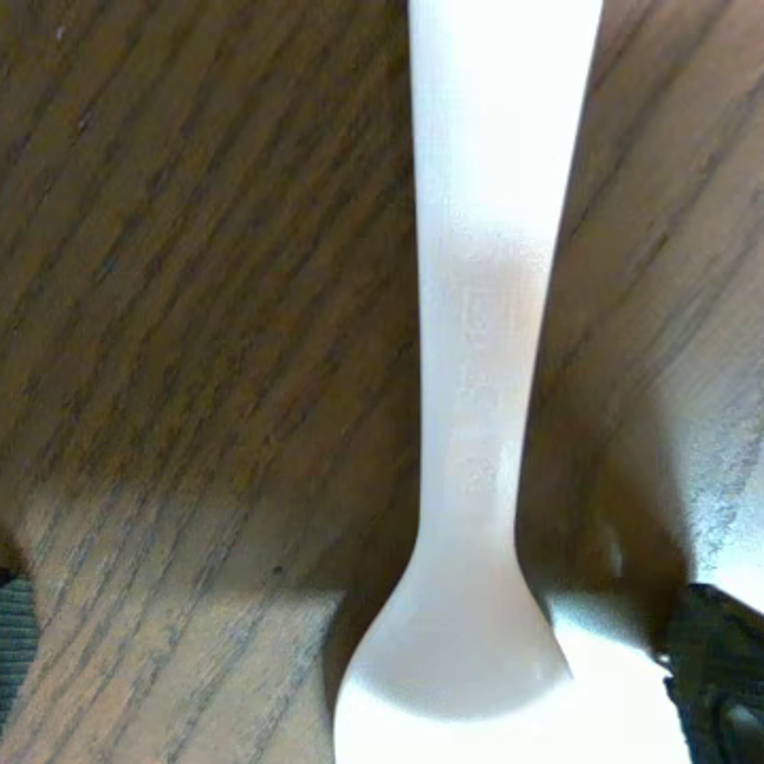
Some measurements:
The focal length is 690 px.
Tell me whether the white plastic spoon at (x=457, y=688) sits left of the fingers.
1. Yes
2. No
2.
